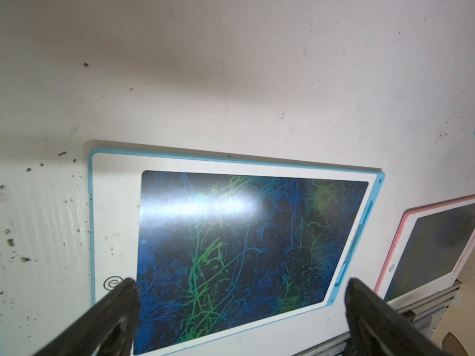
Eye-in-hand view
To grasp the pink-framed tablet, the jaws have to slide right.
